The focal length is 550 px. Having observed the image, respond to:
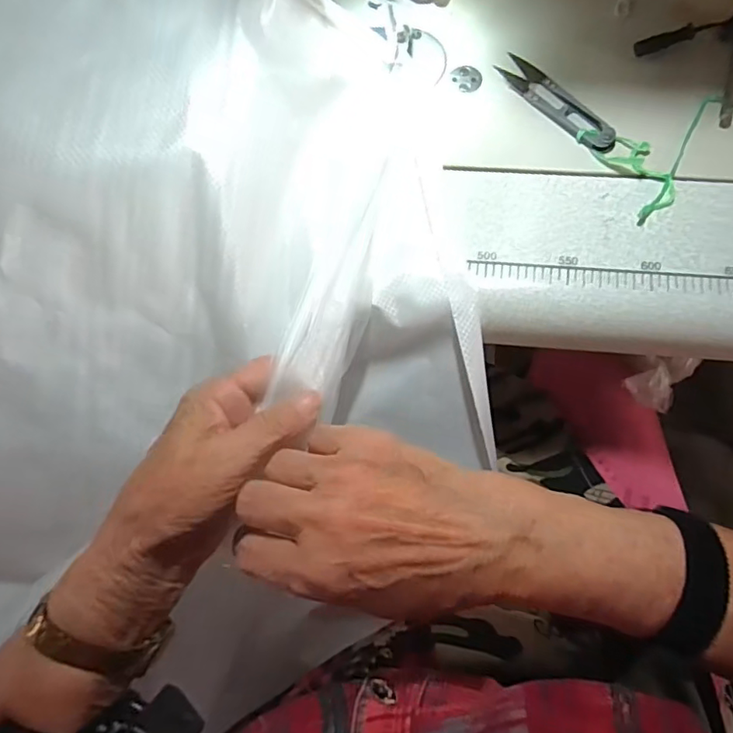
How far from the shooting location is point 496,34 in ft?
1.215

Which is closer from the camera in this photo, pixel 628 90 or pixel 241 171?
pixel 241 171

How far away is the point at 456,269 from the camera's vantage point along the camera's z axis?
0.335 meters

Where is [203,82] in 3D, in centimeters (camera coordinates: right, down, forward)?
(-8.3, -15.0, 29.8)

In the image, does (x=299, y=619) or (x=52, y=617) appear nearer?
(x=52, y=617)

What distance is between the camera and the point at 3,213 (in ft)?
0.972

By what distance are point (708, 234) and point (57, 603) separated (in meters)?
0.390

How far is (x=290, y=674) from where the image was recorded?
0.362 metres

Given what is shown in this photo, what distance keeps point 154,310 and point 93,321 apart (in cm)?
2.9

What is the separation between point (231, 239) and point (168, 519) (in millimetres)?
146

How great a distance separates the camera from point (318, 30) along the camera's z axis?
13.28 inches

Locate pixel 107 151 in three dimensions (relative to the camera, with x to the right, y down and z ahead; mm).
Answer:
(-128, -110, 297)

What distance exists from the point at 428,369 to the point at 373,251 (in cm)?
8.4

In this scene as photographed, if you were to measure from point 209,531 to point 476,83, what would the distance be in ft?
1.062

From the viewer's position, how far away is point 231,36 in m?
0.299

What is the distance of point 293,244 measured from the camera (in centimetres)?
33.6

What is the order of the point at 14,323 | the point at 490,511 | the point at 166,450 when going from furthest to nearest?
1. the point at 14,323
2. the point at 166,450
3. the point at 490,511

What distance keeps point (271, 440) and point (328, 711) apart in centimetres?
12.4

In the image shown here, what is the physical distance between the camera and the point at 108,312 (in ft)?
1.041

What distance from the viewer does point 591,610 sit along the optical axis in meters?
0.242

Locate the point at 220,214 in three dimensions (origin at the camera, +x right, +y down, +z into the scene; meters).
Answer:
(-0.076, -0.083, 0.308)

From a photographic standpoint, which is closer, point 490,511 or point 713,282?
point 490,511

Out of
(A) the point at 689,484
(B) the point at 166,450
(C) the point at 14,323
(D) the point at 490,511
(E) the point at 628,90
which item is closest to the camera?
(D) the point at 490,511
